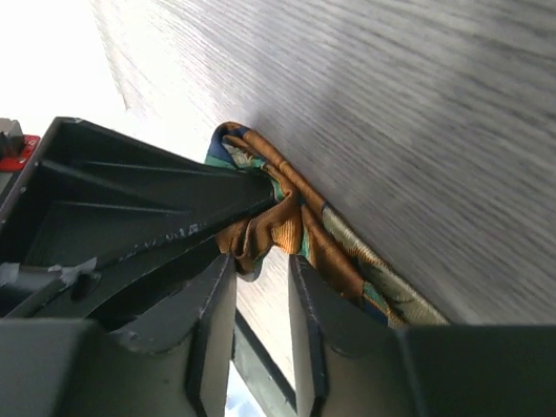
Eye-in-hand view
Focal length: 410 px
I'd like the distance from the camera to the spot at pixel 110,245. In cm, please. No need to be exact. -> 13 centimeters.
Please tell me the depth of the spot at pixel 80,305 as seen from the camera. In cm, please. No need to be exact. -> 11 centimeters.
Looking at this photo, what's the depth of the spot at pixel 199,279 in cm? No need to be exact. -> 11 centimeters.
